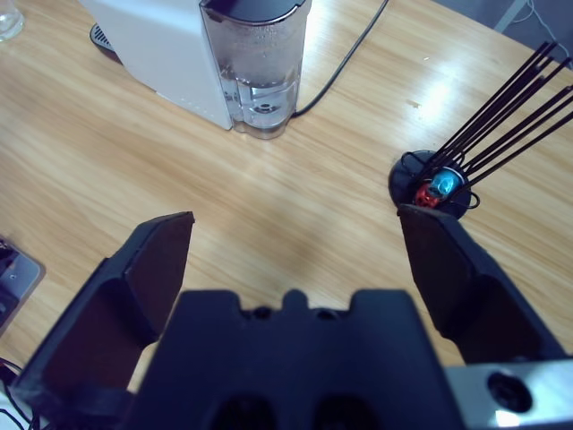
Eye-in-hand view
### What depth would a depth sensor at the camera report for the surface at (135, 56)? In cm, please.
32.7 cm

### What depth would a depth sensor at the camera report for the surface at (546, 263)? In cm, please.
34.6 cm

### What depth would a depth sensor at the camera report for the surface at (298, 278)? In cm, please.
32.4 cm

